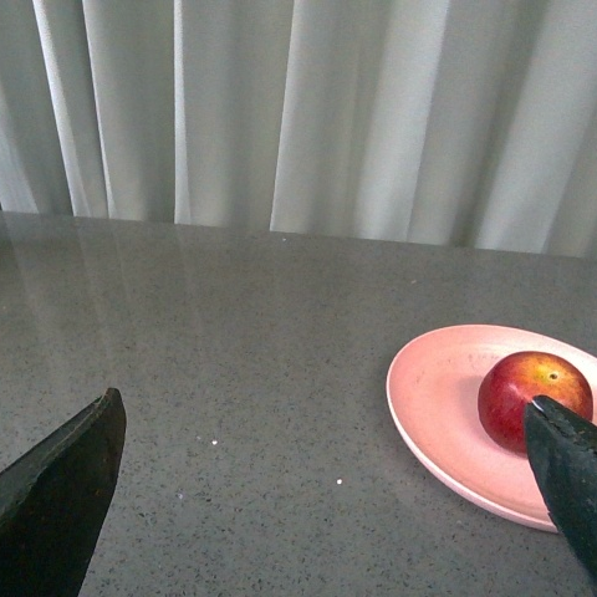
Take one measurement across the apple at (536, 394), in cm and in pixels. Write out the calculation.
Physical span ≈ 8.0 cm
Endpoints: (480, 422), (580, 373)
Span in the image = √((580 - 480)² + (422 - 373)²) = 111 px
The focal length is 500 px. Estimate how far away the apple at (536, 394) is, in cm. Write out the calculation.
Distance from the camera = focal length · physical span / span in the image = 500 · 8.0 / 111 = 36.0 cm
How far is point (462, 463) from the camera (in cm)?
38.4
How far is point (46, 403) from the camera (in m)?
0.443
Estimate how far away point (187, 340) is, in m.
0.526
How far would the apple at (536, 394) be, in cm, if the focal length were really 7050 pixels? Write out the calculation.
Distance from the camera = focal length · physical span / span in the image = 7050 · 8.0 / 111 = 508.1 cm
